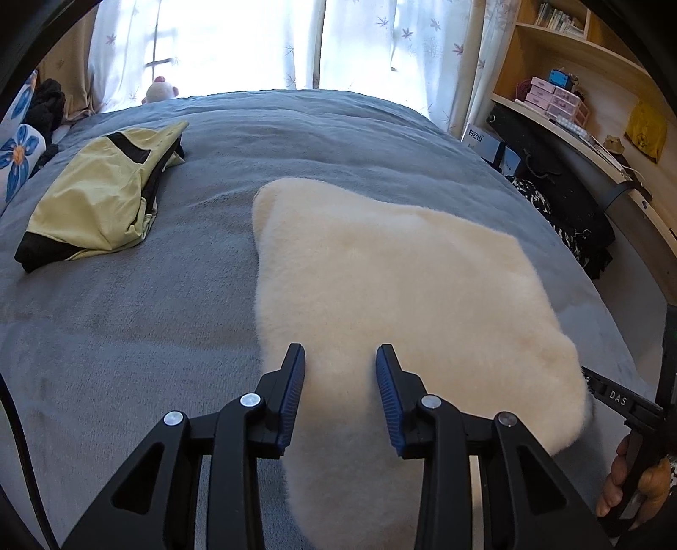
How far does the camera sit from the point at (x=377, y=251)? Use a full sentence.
The estimated depth of the point at (x=377, y=251) from the camera is 0.186 m.

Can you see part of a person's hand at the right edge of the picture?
Yes, some fingers are visible gripping a black handle at the lower right.

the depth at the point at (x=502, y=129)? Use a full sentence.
Measured from the camera, the point at (x=502, y=129) is 0.800 m away.

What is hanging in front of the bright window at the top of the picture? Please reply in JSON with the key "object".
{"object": "curtains"}

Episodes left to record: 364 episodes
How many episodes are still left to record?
There are 364 episodes left to record.

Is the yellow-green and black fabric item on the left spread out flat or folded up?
It is loosely folded up.

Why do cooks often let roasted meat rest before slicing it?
Resting helps the meat hold on to its juices, so less runs out when it is cut.

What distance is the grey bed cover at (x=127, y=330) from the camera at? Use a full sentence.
Seen from the camera, the grey bed cover at (x=127, y=330) lies at a depth of 0.169 m.

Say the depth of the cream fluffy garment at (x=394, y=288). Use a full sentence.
The range from the camera to the cream fluffy garment at (x=394, y=288) is 0.166 m.

